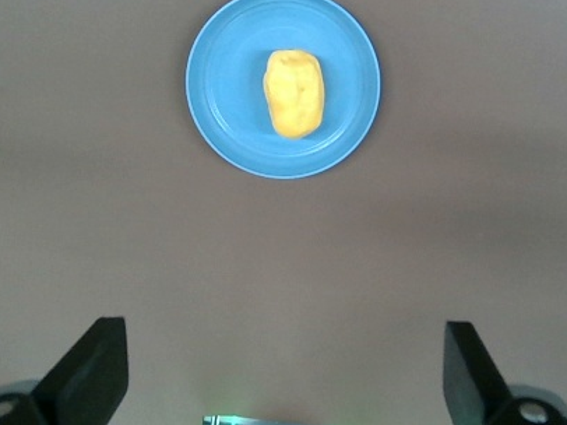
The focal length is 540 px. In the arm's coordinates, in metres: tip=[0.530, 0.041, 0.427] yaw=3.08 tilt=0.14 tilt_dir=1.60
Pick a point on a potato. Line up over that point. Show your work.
Potato: at (292, 78)
Where the gripper would land: (305, 99)
Offset right in the image ≈ -0.012 m
Offset up in the image ≈ 0.019 m
Image right, in the arm's axes = (cos(yaw), sin(yaw)) = (cos(3.08), sin(3.08)) = (-0.998, 0.062)
Image up, in the arm's axes = (-sin(yaw), cos(yaw)) = (-0.062, -0.998)
Move = offset right × image right + offset up × image up = -0.012 × (-0.998, 0.062) + 0.019 × (-0.062, -0.998) = (0.011, -0.020) m
Target = tip + move = (0.530, 0.041) + (0.011, -0.020) = (0.541, 0.021) m
Length of the move = √(0.011² + (-0.020)²) = 0.023 m
Lined up to begin with (within 0.02 m)? 0.023 ≥ 0.02, so no
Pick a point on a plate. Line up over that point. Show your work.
Plate: at (274, 18)
Where the gripper would land: (305, 99)
Offset right in the image ≈ -0.031 m
Offset up in the image ≈ 0.076 m
Image right, in the arm's axes = (cos(yaw), sin(yaw)) = (cos(3.08), sin(3.08)) = (-0.998, 0.062)
Image up, in the arm's axes = (-sin(yaw), cos(yaw)) = (-0.062, -0.998)
Move = offset right × image right + offset up × image up = -0.031 × (-0.998, 0.062) + 0.076 × (-0.062, -0.998) = (0.026, -0.078) m
Target = tip + move = (0.530, 0.041) + (0.026, -0.078) = (0.556, -0.037) m
Length of the move = √(0.026² + (-0.078)²) = 0.082 m
Lined up to begin with (within 0.02 m)? 0.082 ≥ 0.02, so no
